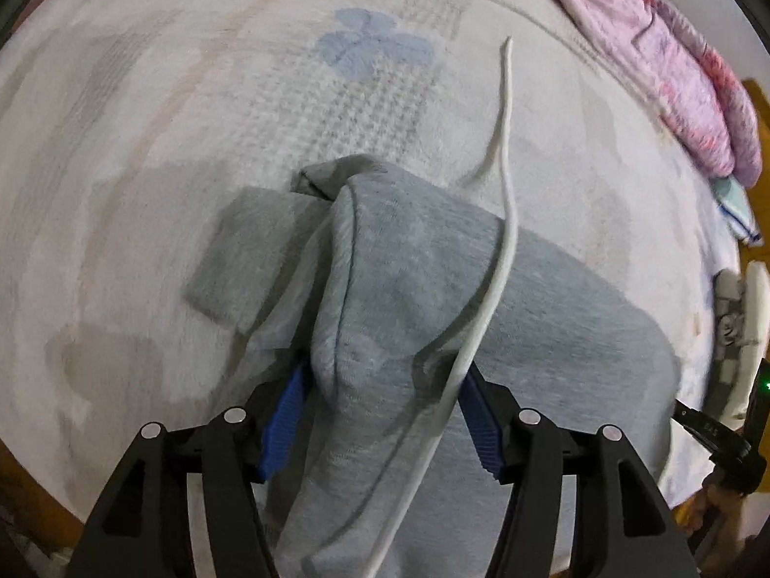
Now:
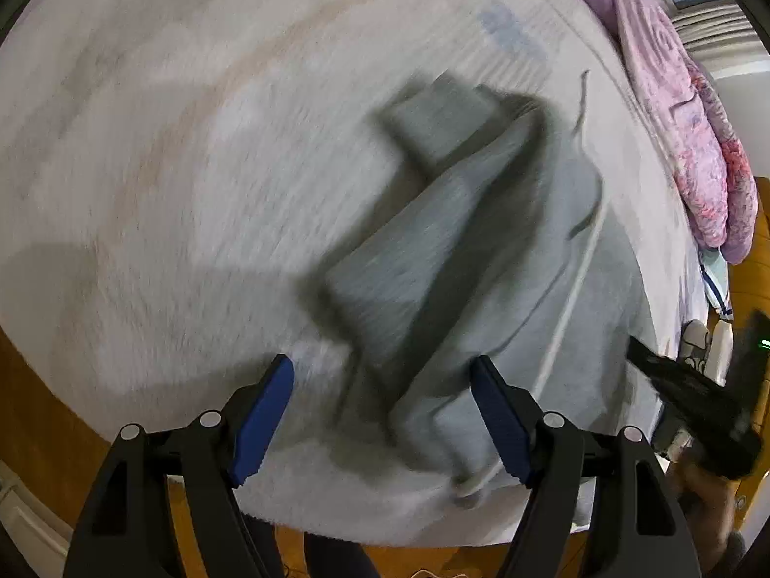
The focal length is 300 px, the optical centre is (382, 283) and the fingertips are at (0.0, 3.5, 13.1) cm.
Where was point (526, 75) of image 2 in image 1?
[398, 95]
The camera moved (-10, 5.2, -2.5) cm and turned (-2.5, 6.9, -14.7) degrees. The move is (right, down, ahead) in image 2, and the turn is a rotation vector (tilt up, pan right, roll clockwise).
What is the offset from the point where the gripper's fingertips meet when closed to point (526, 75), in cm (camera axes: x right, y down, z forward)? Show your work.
In image 1: (398, 95)
Lens distortion: too large to triangulate
Depth ≈ 18.4 cm
Right of the camera ≈ 12.0 cm
Down from the camera ≈ -17.3 cm
Offset = (right, down, depth) - fingertips = (12.0, -17.3, 18.4) - (0.0, 3.5, 13.1) = (12.0, -20.8, 5.3) cm
Between the fingers? no
